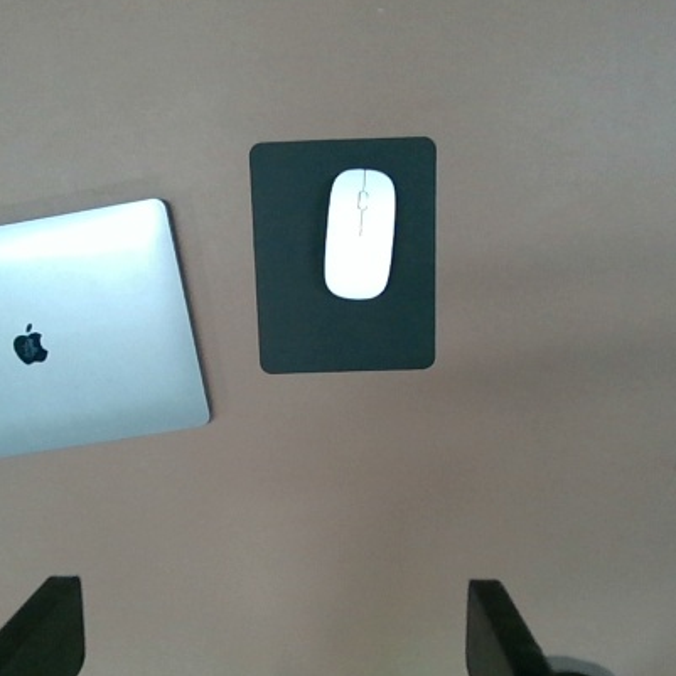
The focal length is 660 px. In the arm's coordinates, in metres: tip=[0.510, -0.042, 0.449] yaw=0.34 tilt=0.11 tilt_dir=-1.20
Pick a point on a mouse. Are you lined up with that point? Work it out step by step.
Mouse: pixel (361, 228)
Spot straight below the gripper: (302, 338)
Error right in the picture ~ 0.054 m
Error up in the picture ~ 0.100 m
Picture right, in the arm's axes = (cos(yaw), sin(yaw)) = (cos(0.34), sin(0.34)) = (0.943, 0.333)
Picture up, in the arm's axes = (-sin(yaw), cos(yaw)) = (-0.333, 0.943)
Move = error right * picture right + error up * picture up = 0.054 * (0.943, 0.333) + 0.100 * (-0.333, 0.943) = (0.018, 0.112) m
Goal = tip + move = (0.510, -0.042) + (0.018, 0.112) = (0.528, 0.070) m
Length of the move = sqrt(0.018**2 + 0.112**2) = 0.113 m
Lined up (within 0.02 m)? 0.113 >= 0.02, so no
